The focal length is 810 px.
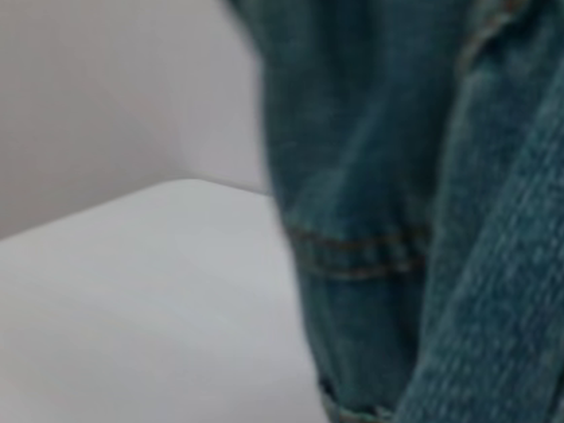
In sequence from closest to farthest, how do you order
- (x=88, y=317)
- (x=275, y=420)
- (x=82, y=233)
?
1. (x=275, y=420)
2. (x=88, y=317)
3. (x=82, y=233)

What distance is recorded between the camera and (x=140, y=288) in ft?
1.69

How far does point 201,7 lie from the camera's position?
629 millimetres

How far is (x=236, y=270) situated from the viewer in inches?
20.48

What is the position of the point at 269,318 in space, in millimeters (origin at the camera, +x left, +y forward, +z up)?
(7, 450, -59)

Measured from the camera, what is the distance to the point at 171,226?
0.61 m

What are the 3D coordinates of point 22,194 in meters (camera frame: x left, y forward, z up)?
(0.243, 0.795, 0.015)

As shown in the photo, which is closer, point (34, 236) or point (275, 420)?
point (275, 420)

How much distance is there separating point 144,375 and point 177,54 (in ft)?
1.05

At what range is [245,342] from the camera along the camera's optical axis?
428mm

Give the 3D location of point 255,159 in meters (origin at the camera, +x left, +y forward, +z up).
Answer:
(0.022, 0.665, 0.042)

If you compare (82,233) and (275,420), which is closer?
(275,420)

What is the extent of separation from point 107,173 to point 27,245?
138 millimetres

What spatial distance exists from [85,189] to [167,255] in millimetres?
228

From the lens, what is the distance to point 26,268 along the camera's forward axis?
0.57 meters

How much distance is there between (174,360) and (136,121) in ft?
1.07

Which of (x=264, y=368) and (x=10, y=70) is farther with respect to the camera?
(x=10, y=70)

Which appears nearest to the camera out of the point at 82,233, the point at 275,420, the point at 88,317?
the point at 275,420

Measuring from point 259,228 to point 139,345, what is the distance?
16.5 centimetres

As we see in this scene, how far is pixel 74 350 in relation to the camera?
447 mm

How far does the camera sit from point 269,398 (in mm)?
375

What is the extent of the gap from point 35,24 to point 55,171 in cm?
13.2

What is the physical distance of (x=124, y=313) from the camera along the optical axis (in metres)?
0.48
